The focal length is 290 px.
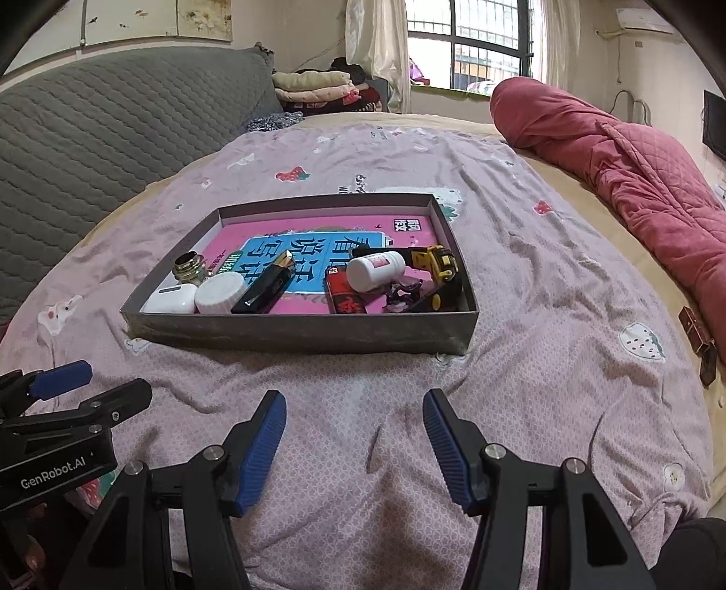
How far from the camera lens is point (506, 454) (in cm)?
6.6

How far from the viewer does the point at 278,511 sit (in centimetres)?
11.5

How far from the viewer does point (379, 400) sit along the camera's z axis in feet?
0.583

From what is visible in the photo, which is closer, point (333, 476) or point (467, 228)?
point (333, 476)

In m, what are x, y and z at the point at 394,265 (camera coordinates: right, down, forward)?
(0.026, -0.024, 0.233)

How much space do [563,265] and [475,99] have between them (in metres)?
2.876

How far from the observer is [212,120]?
0.950 meters

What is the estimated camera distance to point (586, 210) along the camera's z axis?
47.1 cm

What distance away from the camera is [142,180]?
2.121 ft

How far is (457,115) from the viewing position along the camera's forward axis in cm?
235.2

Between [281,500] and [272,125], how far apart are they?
1525 millimetres

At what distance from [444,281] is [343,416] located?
11.5cm

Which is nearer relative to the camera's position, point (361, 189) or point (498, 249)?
point (498, 249)

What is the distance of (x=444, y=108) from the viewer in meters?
2.332

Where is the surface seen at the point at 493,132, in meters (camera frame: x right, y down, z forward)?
(0.626, -0.797, 1.133)

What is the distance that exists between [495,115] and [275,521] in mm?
1209

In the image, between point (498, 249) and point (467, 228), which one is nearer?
point (498, 249)
